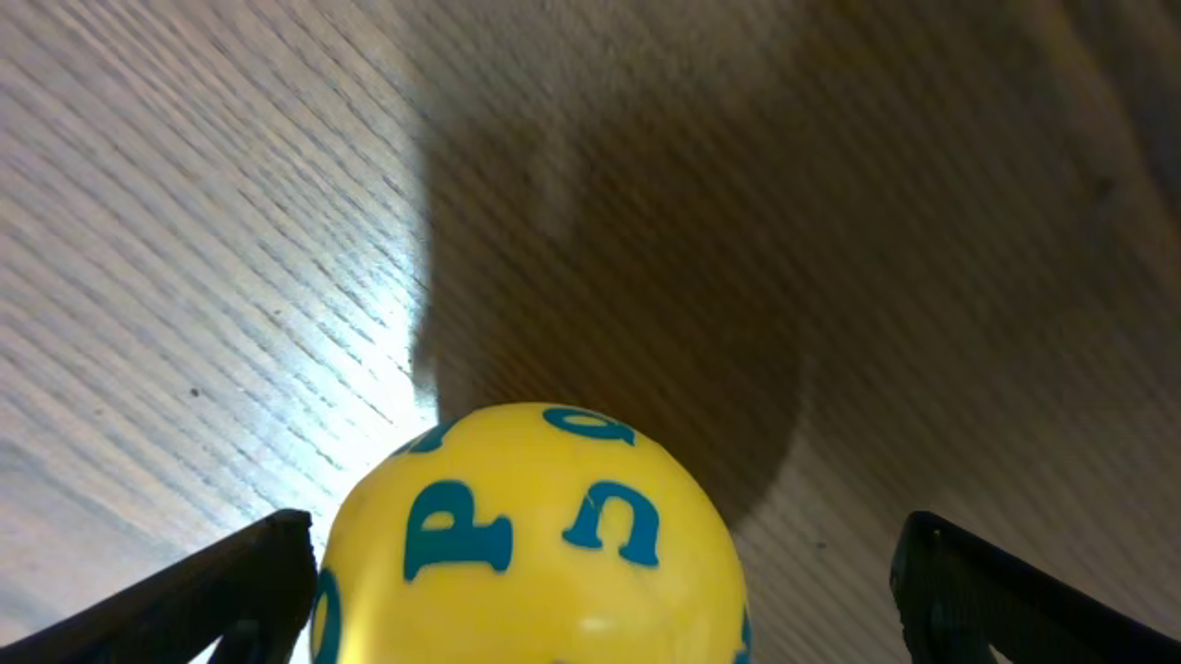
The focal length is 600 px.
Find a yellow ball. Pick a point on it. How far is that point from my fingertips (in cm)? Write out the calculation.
Where the fingertips would meet: pixel (591, 544), depth ≈ 9.5 cm
Yellow ball: pixel (530, 546), depth ≈ 7.1 cm
Ahead = object depth - fingertip depth = 7.1 - 9.5 = -2.4 cm
Right of the fingertips ≈ -0.7 cm
Down from the fingertips ≈ -0.8 cm
Total distance = sqrt(ahead^2 + right^2 + down^2) = sqrt((-2.4)^2 + (-0.7)^2 + (-0.8)^2) = 2.6 cm
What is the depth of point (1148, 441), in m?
0.119
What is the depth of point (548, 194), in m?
0.106
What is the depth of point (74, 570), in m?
0.140
